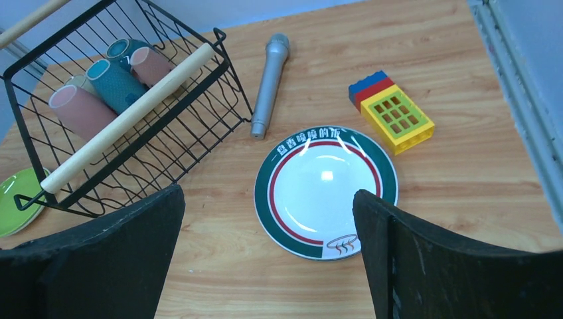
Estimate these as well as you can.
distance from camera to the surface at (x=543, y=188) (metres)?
0.359 meters
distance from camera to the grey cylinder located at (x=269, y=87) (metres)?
0.526 meters
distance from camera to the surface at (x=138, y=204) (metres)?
0.113 meters
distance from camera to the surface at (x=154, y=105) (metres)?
0.341 meters
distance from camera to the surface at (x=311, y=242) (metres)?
0.379 meters
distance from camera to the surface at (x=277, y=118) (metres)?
0.526 meters
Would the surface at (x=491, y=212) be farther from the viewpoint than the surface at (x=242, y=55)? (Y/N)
N
